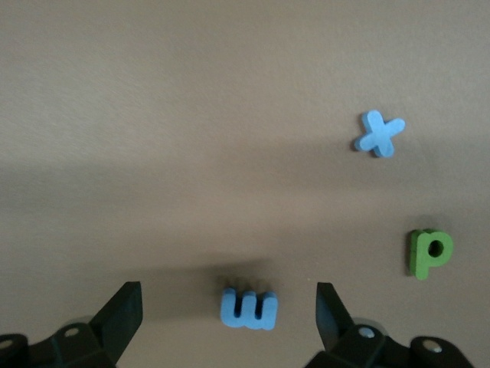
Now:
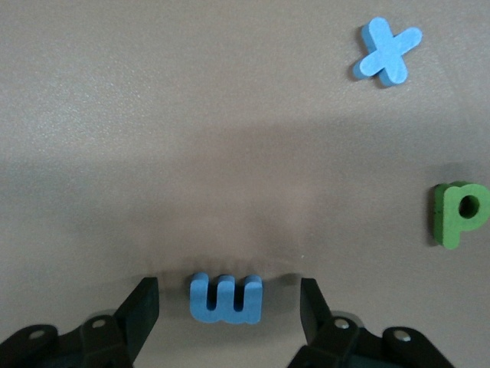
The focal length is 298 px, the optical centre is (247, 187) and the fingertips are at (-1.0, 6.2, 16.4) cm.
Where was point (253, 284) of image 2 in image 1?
[271, 299]
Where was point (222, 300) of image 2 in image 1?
[246, 310]
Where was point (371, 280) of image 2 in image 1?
[360, 300]
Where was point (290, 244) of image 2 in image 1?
[300, 269]
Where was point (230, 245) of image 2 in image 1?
[254, 268]
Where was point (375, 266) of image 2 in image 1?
[364, 289]
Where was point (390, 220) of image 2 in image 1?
[376, 254]
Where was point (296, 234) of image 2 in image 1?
[304, 262]
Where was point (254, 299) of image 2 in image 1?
[270, 310]
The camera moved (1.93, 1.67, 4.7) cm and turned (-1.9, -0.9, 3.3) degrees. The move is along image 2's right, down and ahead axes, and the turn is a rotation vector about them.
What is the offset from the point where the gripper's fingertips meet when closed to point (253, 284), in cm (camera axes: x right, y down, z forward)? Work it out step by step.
In image 1: (271, 299)
Lens distortion: small
Corrected for the turn = (271, 299) rotated by (1.9, 0.9, -3.3) degrees = (281, 286)
Shift in x = 281 - 253 = 28 px
Pixels from centre = 281 - 247 = 34 px
Depth = (focal length * move right - pixels from centre * move ahead) / shift = (298 * 1.93 - 34 * 4.7) / 28 = (575.14 - 159.8) / 28 = 415.34 / 28 = 14.8 cm
Right of the camera = (x - centre x) * depth / focal length = (253 - 247) * 14.8 / 298 = 0.3 cm
Down from the camera = (y - centre y) * depth / focal length = (284 - 187) * 14.8 / 298 = 4.8 cm
Offset = (right, down, depth) - fingertips = (0.3, 4.8, 14.8) - (-1.0, 6.2, 16.4) = (1.3, -1.4, -1.6) cm
Between the fingers? maybe
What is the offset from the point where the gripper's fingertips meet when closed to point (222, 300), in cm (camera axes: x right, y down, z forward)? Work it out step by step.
In image 1: (246, 310)
Lens distortion: small
Corrected for the turn = (246, 310) rotated by (1.9, 0.9, -3.3) degrees = (257, 298)
Shift in x = 257 - 222 = 35 px
Pixels from centre = 257 - 247 = 10 px
Depth = (focal length * move right - pixels from centre * move ahead) / shift = (298 * 1.93 - 10 * 4.7) / 35 = (575.14 - 47) / 35 = 528.14 / 35 = 15.1 cm
Right of the camera = (x - centre x) * depth / focal length = (222 - 247) * 15.1 / 298 = -1.3 cm
Down from the camera = (y - centre y) * depth / focal length = (300 - 187) * 15.1 / 298 = 5.7 cm
Offset = (right, down, depth) - fingertips = (-1.3, 5.7, 15.1) - (-1.0, 6.2, 16.4) = (-0.3, -0.5, -1.3) cm
Between the fingers? yes
